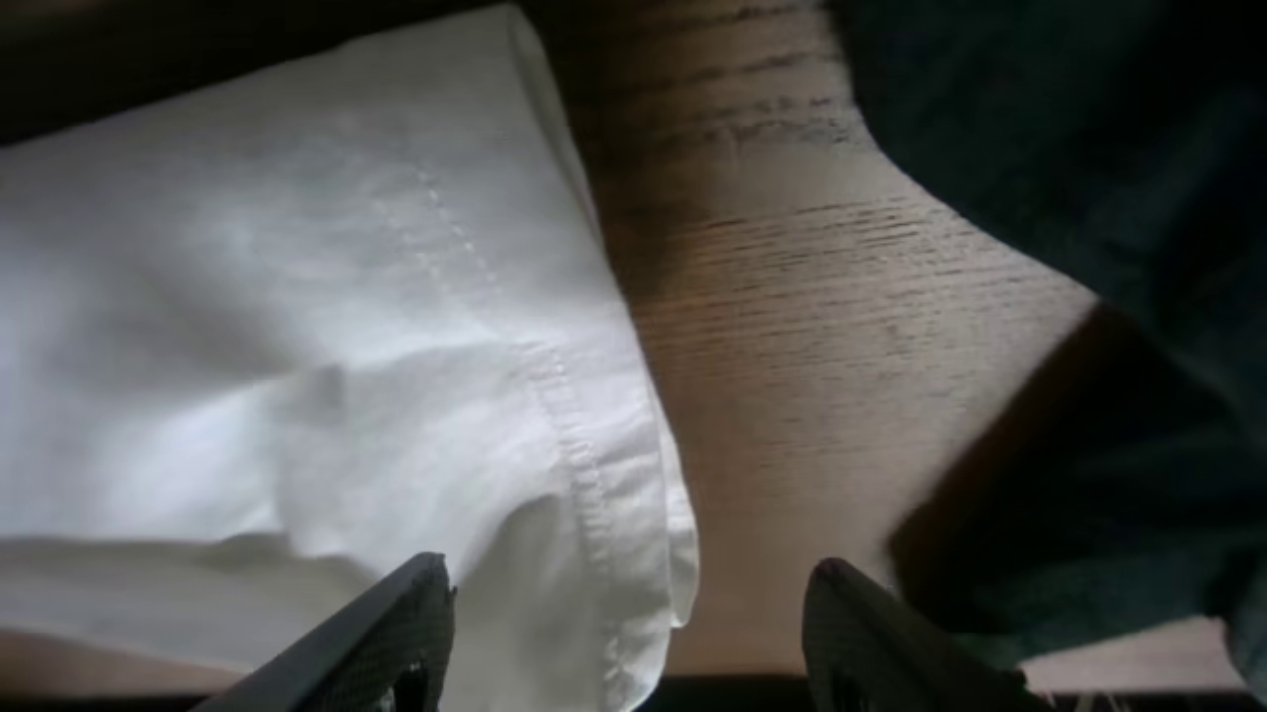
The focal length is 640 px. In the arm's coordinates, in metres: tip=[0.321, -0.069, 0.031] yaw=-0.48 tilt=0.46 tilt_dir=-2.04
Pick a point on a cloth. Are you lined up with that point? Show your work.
Cloth: at (327, 388)
Going straight down, the gripper lands at: (626, 387)
Offset right in the image ≈ -0.048 m
Offset up in the image ≈ 0.012 m
Image right, in the arm's axes = (cos(yaw), sin(yaw)) = (cos(-0.48), sin(-0.48)) = (0.887, -0.462)
Image up, in the arm's axes = (-sin(yaw), cos(yaw)) = (0.462, 0.887)
Move = offset right × image right + offset up × image up = -0.048 × (0.887, -0.462) + 0.012 × (0.462, 0.887) = (-0.037, 0.033) m
Goal = tip + move = (0.321, -0.069) + (-0.037, 0.033) = (0.284, -0.036) m
Distance to move = √((-0.037)² + 0.033²) = 0.050 m
Lined up (within 0.02 m)? 0.050 ≥ 0.02, so no
